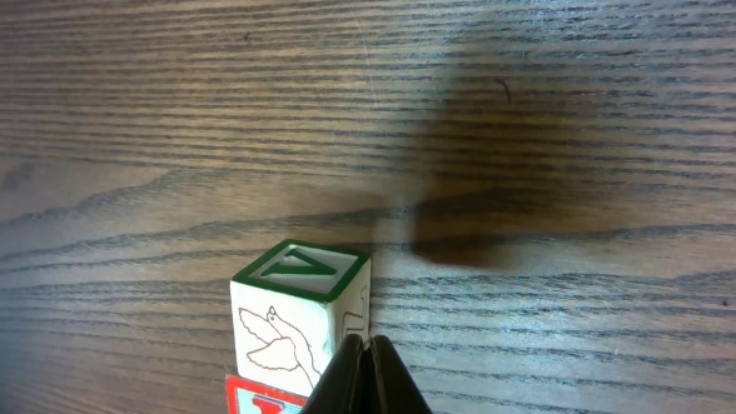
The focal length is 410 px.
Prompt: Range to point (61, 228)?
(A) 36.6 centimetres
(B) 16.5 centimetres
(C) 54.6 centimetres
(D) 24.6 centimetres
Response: (B)

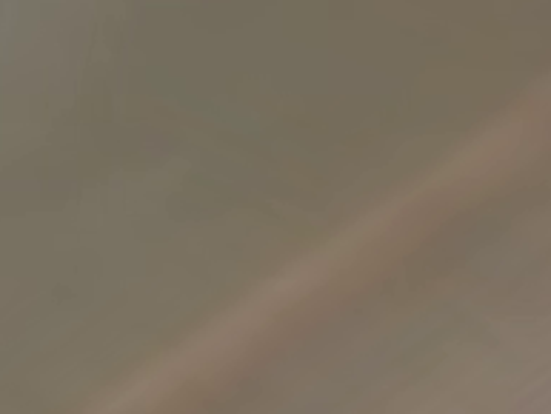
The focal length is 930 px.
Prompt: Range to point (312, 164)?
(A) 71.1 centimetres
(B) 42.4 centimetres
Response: (A)

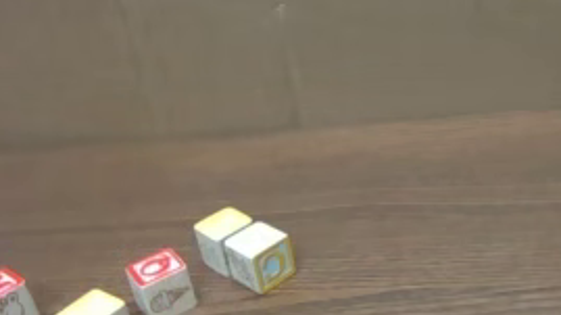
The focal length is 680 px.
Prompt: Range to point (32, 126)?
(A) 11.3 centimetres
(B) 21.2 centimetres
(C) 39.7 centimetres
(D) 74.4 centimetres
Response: (D)

